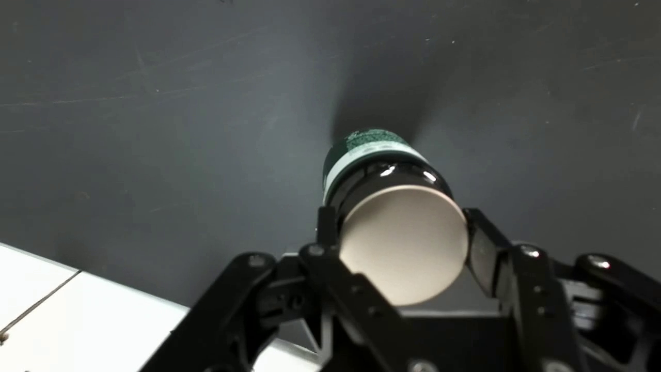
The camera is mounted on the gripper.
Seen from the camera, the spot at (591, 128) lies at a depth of 28.7 cm.
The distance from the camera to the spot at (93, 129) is 31.1 cm.
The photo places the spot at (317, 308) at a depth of 11.3 cm.
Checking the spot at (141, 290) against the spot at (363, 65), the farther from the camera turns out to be the spot at (141, 290).
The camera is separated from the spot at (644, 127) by 28.4 cm.
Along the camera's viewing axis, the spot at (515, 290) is 9.7 cm out.
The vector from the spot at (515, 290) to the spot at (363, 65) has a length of 21.8 cm.
